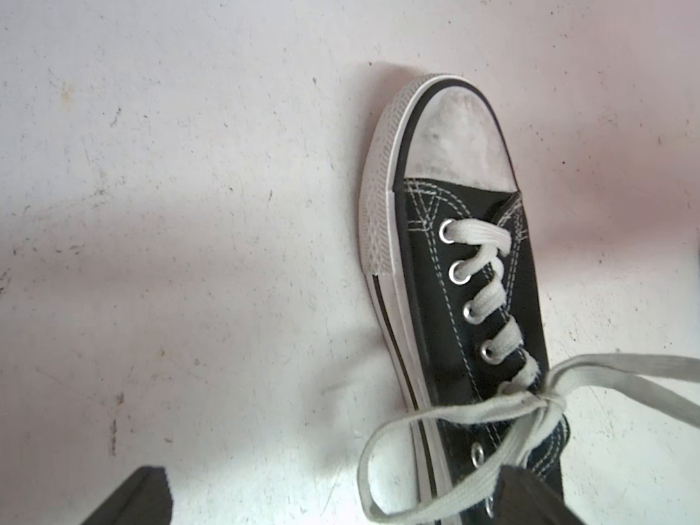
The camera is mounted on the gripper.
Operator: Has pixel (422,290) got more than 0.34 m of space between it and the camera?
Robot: No
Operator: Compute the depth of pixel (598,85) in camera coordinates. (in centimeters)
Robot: That's 31.8 cm.
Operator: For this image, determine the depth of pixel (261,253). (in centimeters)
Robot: I'd say 16.8 cm.
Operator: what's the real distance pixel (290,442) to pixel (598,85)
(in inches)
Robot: Approximately 12.4 in.
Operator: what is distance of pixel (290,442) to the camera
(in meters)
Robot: Pixel (290,442) sits about 0.164 m away.
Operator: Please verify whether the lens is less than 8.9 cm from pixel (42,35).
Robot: No
